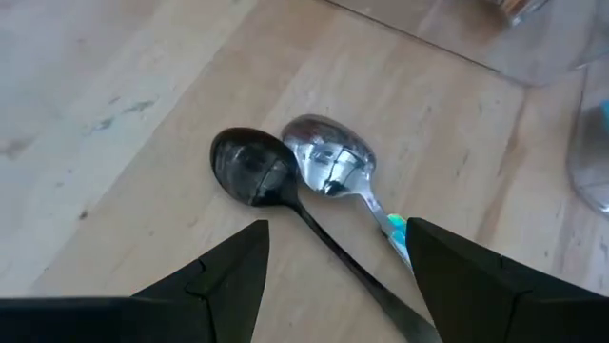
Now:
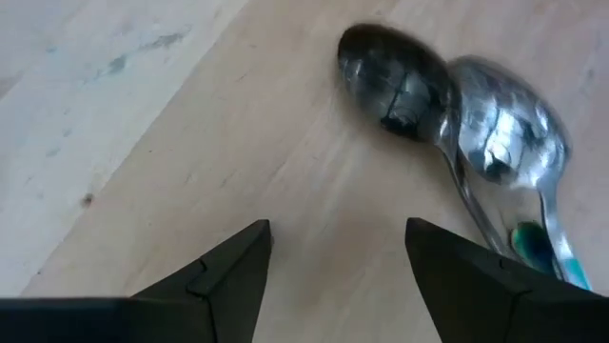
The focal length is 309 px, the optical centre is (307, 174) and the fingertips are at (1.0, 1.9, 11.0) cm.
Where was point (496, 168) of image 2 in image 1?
[335, 188]
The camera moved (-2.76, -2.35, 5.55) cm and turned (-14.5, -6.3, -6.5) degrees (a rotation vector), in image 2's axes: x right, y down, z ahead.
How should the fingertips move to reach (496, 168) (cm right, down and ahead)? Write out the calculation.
Same point in image 1: (335, 188)
Lens distortion: small
With the camera's turn undone = (335, 188) rotated by (14.5, 6.3, 6.5) degrees = (373, 114)
Parallax in x = 373 - 496 = -123 px
Pixels from centre = 373 - 307 = 66 px
Depth = (focal length · move right - pixels from centre · move ahead) / parallax = (309 · (-2.76) - 66 · 5.55) / (-123) = (-852.84 - 366.3) / (-123) = -1219.14 / (-123) = 9.9 cm
Right of the camera = (x - centre x) · depth / focal length = (496 - 307) · 9.9 / 309 = 6.1 cm
Down from the camera = (y - centre y) · depth / focal length = (168 - 174) · 9.9 / 309 = -0.2 cm
From the fingertips = (right, down, depth) - fingertips = (6.1, -0.2, 9.9) - (1.0, 1.9, 11.0) = (5.1, -2.1, -1.1) cm
If I closed now, would that point be between the fingertips? no
